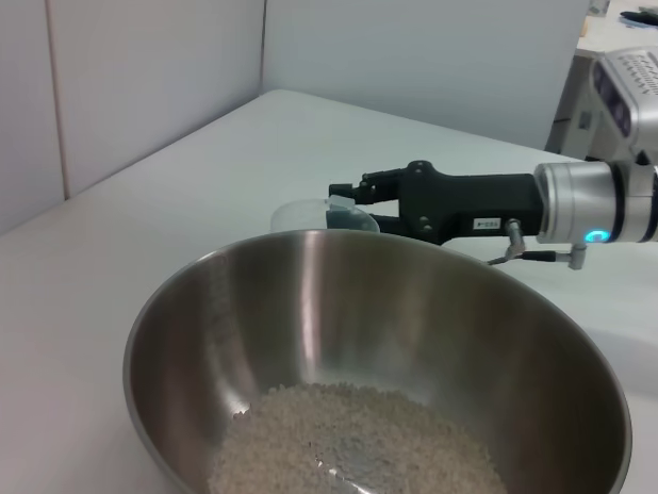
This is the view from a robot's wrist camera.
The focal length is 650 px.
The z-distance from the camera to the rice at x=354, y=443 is 355 millimetres.
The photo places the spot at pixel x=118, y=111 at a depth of 586 millimetres.
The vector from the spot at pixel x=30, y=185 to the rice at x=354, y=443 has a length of 329 millimetres.
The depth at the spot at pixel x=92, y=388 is 374 millimetres.
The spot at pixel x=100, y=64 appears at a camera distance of 545 millimetres.
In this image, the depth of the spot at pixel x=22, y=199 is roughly 505 millimetres.
